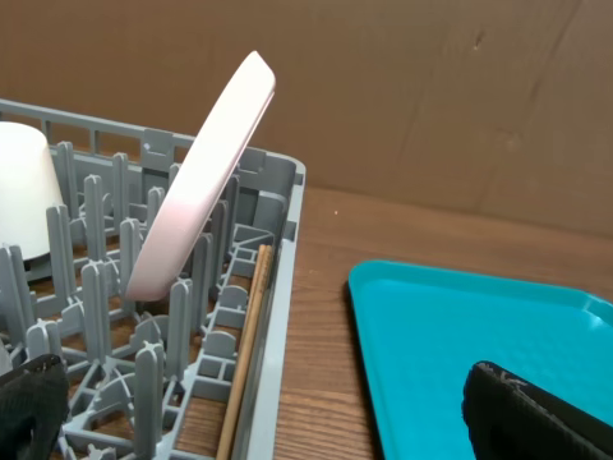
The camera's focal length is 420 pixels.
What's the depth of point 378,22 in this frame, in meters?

It's 0.516 m away.

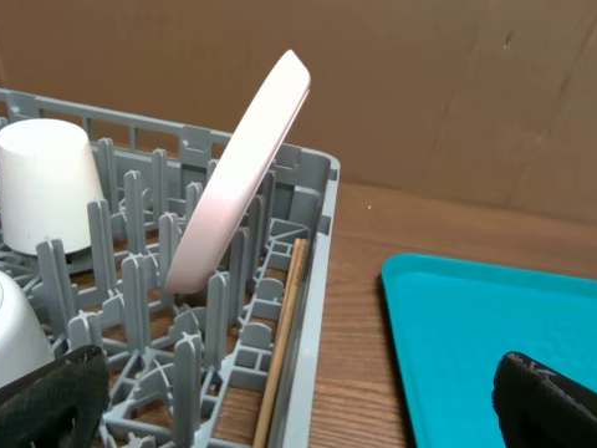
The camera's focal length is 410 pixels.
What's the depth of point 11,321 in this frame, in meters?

It's 0.182 m away.

